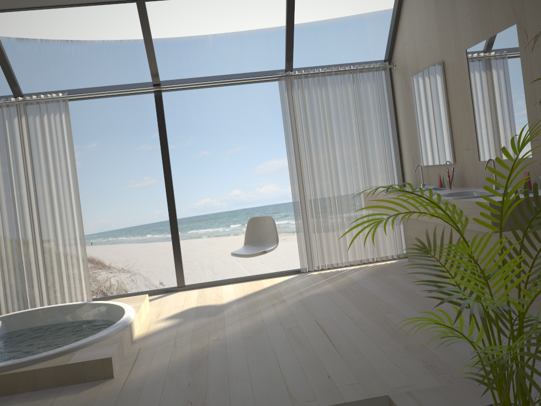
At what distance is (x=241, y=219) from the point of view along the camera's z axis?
51.0ft

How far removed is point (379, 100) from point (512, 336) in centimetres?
394

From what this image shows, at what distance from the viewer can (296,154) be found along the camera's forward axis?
17.1 ft

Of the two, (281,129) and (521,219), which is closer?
(521,219)

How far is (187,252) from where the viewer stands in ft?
50.5

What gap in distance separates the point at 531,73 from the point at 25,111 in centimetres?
437

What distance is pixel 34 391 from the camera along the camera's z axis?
298cm

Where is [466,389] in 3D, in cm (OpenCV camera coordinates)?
(89, 85, 233)

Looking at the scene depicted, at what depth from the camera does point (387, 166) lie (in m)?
5.33

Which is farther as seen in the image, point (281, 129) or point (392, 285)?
point (281, 129)

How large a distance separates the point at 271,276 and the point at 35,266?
2324 mm

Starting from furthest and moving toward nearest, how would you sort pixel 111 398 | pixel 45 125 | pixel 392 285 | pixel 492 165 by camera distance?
pixel 45 125 → pixel 392 285 → pixel 492 165 → pixel 111 398

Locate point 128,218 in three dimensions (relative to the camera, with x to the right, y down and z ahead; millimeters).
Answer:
(-4158, 453, 14893)

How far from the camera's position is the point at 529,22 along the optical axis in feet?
9.92

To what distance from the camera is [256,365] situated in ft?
9.65

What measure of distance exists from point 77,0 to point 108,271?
11467mm

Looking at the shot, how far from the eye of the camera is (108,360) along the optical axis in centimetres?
302

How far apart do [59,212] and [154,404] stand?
9.71 ft

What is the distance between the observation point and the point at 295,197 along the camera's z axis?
5209 mm

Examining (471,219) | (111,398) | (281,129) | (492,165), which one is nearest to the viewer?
(111,398)

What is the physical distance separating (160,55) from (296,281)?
11.9m

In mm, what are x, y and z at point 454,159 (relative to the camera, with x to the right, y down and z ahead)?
(1551, -364, 4230)

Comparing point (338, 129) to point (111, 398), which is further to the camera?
point (338, 129)
